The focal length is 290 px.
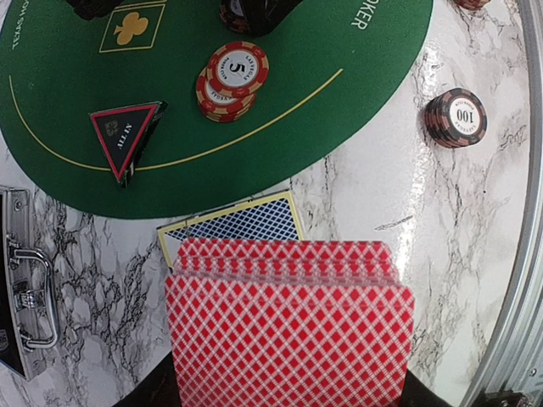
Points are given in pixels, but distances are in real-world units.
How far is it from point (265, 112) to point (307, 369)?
159 mm

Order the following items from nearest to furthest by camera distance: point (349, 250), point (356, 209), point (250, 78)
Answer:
point (349, 250) → point (250, 78) → point (356, 209)

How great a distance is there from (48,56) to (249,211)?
0.257 meters

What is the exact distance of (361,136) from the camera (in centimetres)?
18.1

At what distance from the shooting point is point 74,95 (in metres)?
0.191

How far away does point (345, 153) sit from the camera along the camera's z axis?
183 millimetres

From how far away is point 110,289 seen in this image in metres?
0.203

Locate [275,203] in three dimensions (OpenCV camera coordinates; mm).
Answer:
(-1, -4, 168)

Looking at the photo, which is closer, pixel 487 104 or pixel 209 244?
pixel 209 244

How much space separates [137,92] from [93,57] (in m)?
0.067

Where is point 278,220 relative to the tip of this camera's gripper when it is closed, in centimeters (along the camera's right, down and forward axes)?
(0.0, -4.6, 7.7)

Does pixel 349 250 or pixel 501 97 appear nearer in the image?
pixel 349 250

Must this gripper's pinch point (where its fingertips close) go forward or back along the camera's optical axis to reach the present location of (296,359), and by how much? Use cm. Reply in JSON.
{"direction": "back", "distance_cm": 3.1}

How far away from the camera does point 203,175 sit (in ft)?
0.618

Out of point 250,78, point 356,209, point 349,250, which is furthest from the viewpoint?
point 356,209

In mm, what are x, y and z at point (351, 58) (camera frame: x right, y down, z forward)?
(52, -105, 175)

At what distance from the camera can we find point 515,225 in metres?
0.177

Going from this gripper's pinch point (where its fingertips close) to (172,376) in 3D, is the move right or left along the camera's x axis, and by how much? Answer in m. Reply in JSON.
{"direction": "left", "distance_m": 0.031}

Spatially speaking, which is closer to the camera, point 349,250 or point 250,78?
point 349,250

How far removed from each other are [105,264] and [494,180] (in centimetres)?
31.5

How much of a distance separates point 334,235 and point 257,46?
134mm

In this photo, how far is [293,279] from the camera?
6.6 cm

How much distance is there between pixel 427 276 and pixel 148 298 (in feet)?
0.694

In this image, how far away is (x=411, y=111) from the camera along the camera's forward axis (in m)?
0.177

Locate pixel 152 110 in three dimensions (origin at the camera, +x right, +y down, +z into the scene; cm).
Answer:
(-8.6, -6.8, 17.7)

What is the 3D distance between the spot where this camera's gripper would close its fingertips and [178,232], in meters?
0.109

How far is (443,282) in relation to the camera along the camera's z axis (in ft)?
0.606
